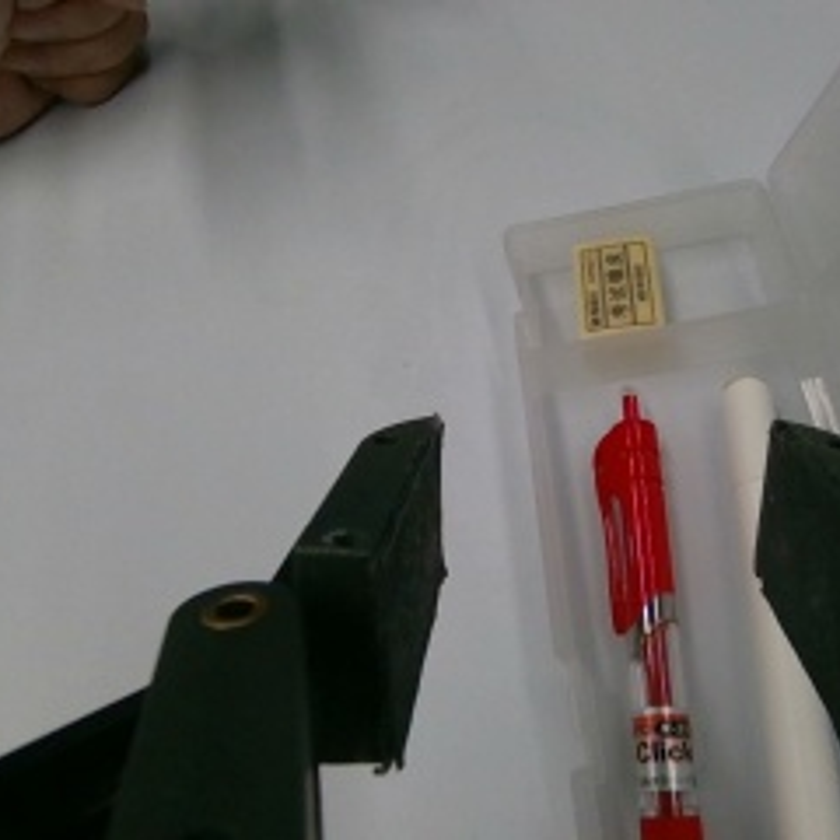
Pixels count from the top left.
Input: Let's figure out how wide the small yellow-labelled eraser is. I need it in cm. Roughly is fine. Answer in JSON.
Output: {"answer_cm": 2}
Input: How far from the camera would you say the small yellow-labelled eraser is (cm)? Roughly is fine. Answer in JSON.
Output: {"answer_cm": 20}
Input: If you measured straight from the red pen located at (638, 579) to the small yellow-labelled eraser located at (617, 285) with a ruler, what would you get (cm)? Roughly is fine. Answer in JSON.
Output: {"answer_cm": 8}
